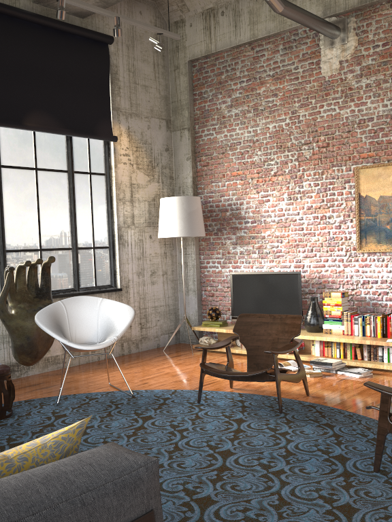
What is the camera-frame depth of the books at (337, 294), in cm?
762.3
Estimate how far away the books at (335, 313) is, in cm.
762.9
